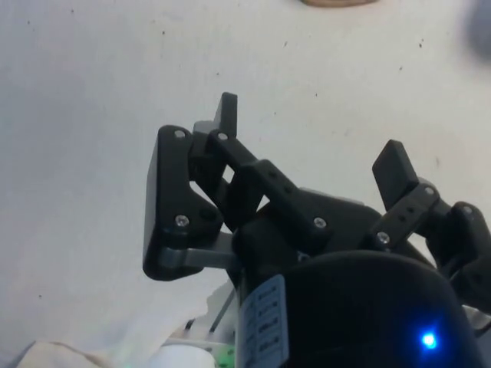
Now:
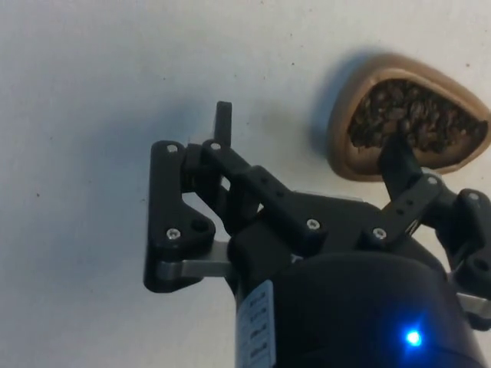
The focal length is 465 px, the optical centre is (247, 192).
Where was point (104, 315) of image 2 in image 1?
[112, 132]
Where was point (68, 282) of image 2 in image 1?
[87, 98]
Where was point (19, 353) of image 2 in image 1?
[35, 169]
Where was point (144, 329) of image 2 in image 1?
[143, 147]
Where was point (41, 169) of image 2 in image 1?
out of view
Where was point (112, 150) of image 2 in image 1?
out of view
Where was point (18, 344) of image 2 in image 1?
[36, 160]
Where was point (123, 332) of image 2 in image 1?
[125, 149]
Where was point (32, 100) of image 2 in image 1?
out of view
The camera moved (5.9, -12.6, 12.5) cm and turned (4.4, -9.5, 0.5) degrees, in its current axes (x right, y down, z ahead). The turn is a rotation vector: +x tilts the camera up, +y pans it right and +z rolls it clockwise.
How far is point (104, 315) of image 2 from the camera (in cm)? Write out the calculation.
In image 1: (112, 132)
Lens distortion: small
With the camera's turn undone = (112, 132) rotated by (-4.4, 9.5, -0.5) degrees = (193, 170)
Parallax in y = 170 − 315 = -145 px
Pixels from centre = 170 − 192 = -22 px
Depth = (focal length × move down − pixels from centre × move ahead) ÷ parallax = (465 × (-12.6) − (-22) × 12.5) ÷ (-145) = (-5859 − (-275)) ÷ (-145) = -5584 ÷ (-145) = 38.5 cm
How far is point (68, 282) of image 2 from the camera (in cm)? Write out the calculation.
In image 1: (87, 98)
Lens distortion: small
With the camera's turn undone = (87, 98) rotated by (-4.4, 9.5, -0.5) degrees = (170, 139)
Parallax in y = 139 − 282 = -143 px
Pixels from centre = 139 − 192 = -53 px
Depth = (focal length × move down − pixels from centre × move ahead) ÷ parallax = (465 × (-12.6) − (-53) × 12.5) ÷ (-143) = (-5859 − (-662.5)) ÷ (-143) = -5196.5 ÷ (-143) = 36.3 cm
